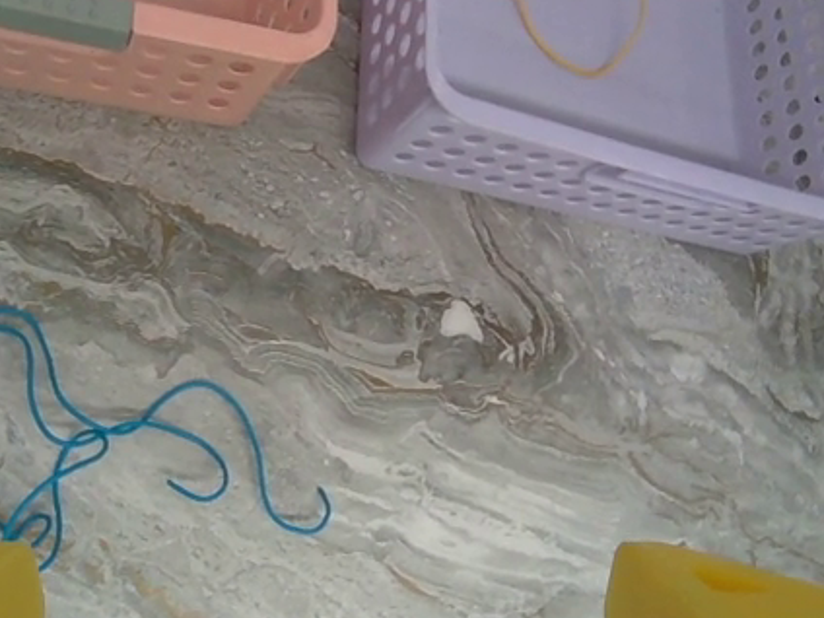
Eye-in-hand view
Prompt: If the lilac perforated plastic basket @ x=745, y=133 were slid sideways to the nearer side edge of the photo, which edge would it reach, left or right?
(a) right (b) left
Response: (a) right

Prompt: Looking at a transparency of this image from the side where it reads correctly, is the lilac perforated plastic basket @ x=745, y=133 to the left or right?
(a) right (b) left
Response: (a) right

